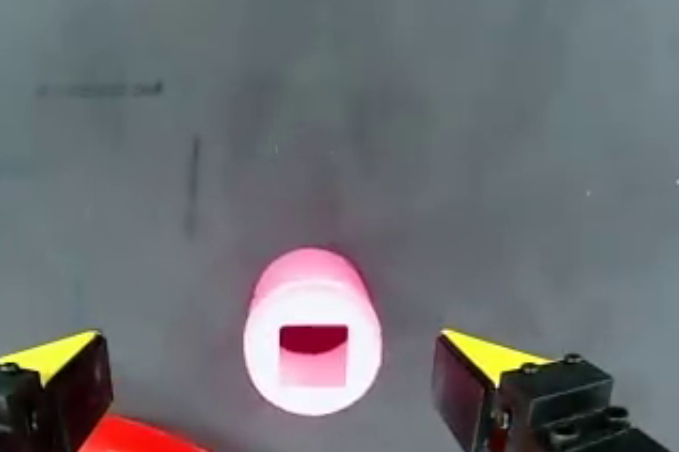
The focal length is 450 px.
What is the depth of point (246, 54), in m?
0.160
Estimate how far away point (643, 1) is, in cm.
15.3
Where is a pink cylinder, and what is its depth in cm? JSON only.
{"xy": [314, 335], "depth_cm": 11.2}
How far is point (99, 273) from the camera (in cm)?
16.0
